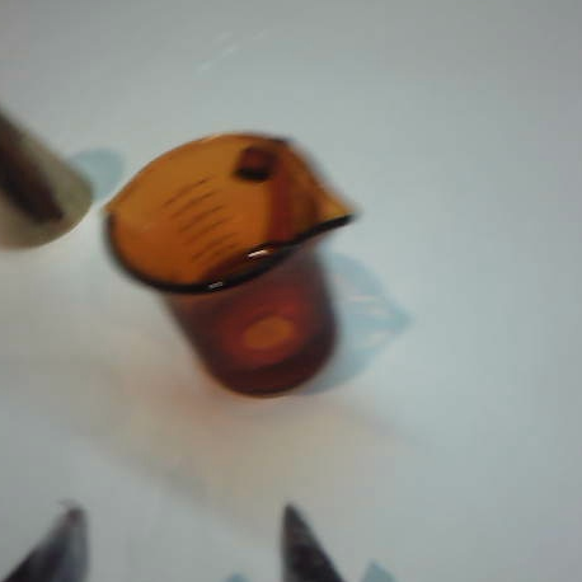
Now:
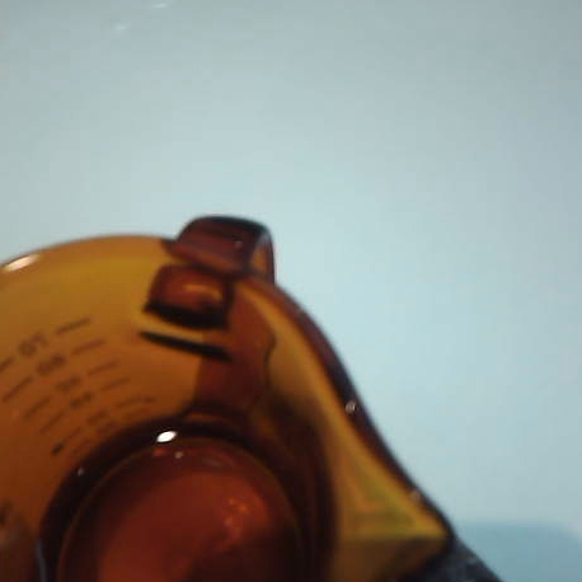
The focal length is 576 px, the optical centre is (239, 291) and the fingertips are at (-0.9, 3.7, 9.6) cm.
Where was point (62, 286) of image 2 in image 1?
[200, 163]
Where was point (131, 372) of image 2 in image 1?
[229, 214]
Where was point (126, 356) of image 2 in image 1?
[226, 202]
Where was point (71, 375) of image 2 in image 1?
[202, 210]
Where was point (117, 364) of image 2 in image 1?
[223, 207]
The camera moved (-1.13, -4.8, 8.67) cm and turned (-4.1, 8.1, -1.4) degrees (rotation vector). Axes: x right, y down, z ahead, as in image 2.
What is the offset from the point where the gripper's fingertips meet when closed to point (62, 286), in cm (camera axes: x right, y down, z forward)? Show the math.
In image 1: (200, 163)
Lens distortion: small
Corrected for the turn = (200, 163) rotated by (4.1, -8.1, 1.4) degrees = (119, 114)
Parallax in y = 114 - 286 = -172 px
Pixels from centre = 114 - 291 = -177 px
Depth = (focal length * move down - pixels from centre * move ahead) / parallax = (576 * (-4.8) - (-177) * 8.67) / (-172) = (-2764.8 - (-1534.59)) / (-172) = -1230.21 / (-172) = 7.2 cm
Right of the camera = (x - centre x) * depth / focal length = (62 - 239) * 7.2 / 576 = -2.2 cm
Down from the camera = (y - centre y) * depth / focal length = (286 - 291) * 7.2 / 576 = -0.1 cm
Offset = (right, down, depth) - fingertips = (-2.2, -0.1, 7.2) - (-0.9, 3.7, 9.6) = (-1.3, -3.8, -2.4) cm
Would the fingertips close on that exact spot? no
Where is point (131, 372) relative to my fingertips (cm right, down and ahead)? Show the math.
In image 1: (229, 214)
Lens distortion: small
Corrected for the turn = (229, 214) rotated by (4.1, -8.1, 1.4) degrees = (149, 169)
Parallax in y = 169 - 372 = -203 px
Pixels from centre = 169 - 291 = -122 px
Depth = (focal length * move down - pixels from centre * move ahead) / parallax = (576 * (-4.8) - (-122) * 8.67) / (-203) = (-2764.8 - (-1057.74)) / (-203) = -1707.06 / (-203) = 8.4 cm
Right of the camera = (x - centre x) * depth / focal length = (131 - 239) * 8.4 / 576 = -1.6 cm
Down from the camera = (y - centre y) * depth / focal length = (372 - 291) * 8.4 / 576 = 1.2 cm
Offset = (right, down, depth) - fingertips = (-1.6, 1.2, 8.4) - (-0.9, 3.7, 9.6) = (-0.7, -2.5, -1.2) cm
Would the fingertips close on that exact spot? no
